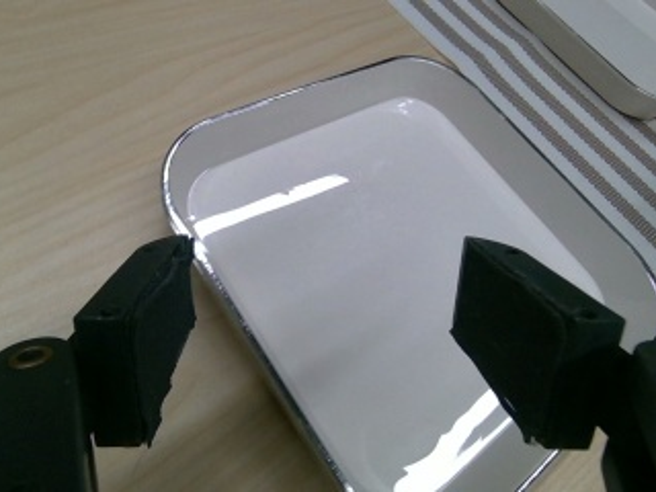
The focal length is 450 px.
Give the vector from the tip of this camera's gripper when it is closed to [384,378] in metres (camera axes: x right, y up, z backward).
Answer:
(0.019, -0.037, -0.038)

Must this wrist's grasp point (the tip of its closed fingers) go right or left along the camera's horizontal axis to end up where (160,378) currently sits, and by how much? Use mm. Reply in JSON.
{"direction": "left", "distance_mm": 28}

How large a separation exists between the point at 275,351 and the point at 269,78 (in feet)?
0.439

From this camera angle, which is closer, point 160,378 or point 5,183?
point 160,378

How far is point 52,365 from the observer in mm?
59

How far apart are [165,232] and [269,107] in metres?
0.062

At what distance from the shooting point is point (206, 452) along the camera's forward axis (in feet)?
0.425

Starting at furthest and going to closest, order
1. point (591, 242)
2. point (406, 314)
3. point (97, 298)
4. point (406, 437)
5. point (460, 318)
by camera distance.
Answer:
point (591, 242) > point (406, 314) > point (406, 437) > point (460, 318) > point (97, 298)

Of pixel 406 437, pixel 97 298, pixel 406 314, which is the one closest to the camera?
pixel 97 298

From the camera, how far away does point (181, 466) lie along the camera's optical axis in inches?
4.96

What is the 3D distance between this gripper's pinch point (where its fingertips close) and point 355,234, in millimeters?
65

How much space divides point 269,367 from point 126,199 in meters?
0.087

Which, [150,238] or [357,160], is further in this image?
[357,160]

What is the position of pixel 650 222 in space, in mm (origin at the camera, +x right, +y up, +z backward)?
(162, 12, -239)

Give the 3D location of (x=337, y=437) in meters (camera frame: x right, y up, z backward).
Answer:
(0.003, -0.059, -0.138)

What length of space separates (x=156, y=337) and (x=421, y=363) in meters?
0.109

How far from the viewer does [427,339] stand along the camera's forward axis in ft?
0.538

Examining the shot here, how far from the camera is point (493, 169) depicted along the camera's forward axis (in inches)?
8.34

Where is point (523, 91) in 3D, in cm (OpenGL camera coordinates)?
(11.2, 8.9, -26.5)

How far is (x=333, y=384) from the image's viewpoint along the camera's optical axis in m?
0.146

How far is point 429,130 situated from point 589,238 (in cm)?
8.3

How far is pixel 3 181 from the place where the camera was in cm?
14.9

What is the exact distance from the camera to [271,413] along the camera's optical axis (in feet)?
0.460

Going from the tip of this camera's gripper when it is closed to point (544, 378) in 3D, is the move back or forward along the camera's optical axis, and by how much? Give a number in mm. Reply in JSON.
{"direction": "back", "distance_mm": 41}

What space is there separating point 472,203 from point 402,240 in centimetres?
4.3

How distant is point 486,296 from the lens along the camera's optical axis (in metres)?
0.087
